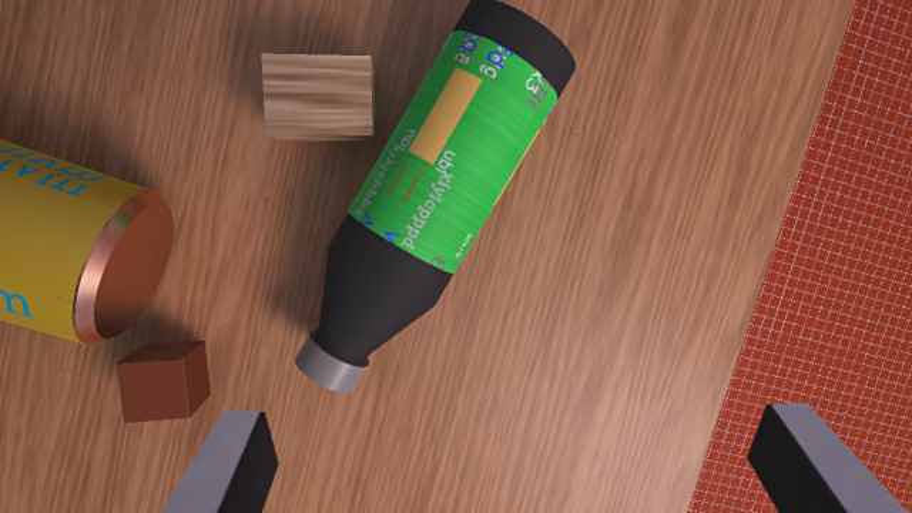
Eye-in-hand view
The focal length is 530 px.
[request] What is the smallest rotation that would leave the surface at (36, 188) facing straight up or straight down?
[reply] Around 47 degrees
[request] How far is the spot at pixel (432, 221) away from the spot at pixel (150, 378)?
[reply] Around 14.1 centimeters
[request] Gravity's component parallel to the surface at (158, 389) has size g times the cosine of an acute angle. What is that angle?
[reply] Around 90 degrees
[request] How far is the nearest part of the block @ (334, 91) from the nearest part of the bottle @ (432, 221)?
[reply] Around 0.7 centimeters
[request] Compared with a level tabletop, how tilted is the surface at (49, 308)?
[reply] Around 25 degrees
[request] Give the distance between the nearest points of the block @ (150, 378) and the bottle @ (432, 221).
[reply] Around 4.7 centimeters
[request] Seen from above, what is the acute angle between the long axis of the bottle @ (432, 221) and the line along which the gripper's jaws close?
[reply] Around 58 degrees
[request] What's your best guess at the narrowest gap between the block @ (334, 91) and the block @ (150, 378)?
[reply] Around 10.3 centimeters
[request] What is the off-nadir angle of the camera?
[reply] Around 10 degrees
